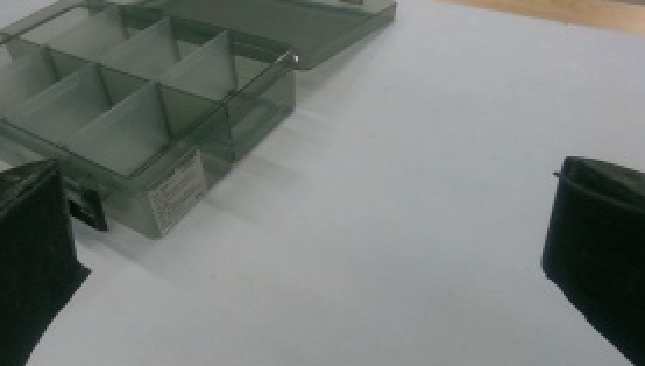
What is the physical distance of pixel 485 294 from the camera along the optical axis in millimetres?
208

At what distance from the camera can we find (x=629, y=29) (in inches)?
15.49

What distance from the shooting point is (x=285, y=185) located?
0.26 metres

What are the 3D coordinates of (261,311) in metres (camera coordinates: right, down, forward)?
(-0.025, 0.053, 0.207)

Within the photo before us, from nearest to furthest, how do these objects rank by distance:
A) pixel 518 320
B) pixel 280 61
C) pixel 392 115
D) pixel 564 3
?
pixel 518 320, pixel 280 61, pixel 392 115, pixel 564 3

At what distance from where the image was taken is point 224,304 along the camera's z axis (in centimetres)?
20.9

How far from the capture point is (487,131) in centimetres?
29.1

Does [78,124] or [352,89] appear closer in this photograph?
[78,124]

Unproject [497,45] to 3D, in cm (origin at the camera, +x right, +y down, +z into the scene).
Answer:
(11.7, -9.3, 35.6)

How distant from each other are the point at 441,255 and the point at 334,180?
6.8 cm

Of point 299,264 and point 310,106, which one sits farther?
point 310,106

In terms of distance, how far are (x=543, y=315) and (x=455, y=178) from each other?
85 mm

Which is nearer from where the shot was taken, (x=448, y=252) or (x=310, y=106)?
(x=448, y=252)

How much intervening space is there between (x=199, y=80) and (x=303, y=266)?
0.432 ft

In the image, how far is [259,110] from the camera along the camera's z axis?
0.883 ft

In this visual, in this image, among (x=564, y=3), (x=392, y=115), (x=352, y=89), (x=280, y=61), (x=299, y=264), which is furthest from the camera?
(x=564, y=3)

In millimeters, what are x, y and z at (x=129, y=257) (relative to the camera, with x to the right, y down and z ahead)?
(-90, 35, 227)

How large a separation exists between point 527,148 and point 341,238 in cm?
11.5

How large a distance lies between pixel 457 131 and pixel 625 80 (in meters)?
0.11

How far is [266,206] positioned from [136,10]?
182 millimetres

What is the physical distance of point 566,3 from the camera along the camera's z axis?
42.9cm

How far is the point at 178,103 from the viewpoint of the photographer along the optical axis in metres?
0.26

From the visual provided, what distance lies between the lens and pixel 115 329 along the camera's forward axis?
0.20 m
